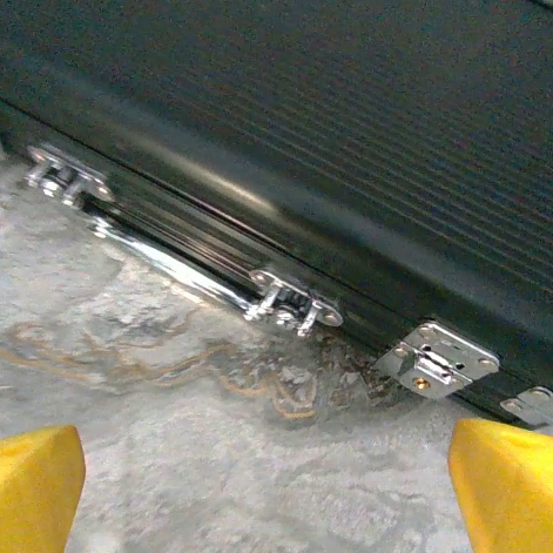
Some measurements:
If I'm looking through this camera, how far away is the black case at (418, 150)? -> It's 6.4 inches away.
The black case at (418, 150) is to the right of the end effector, true? -> Yes
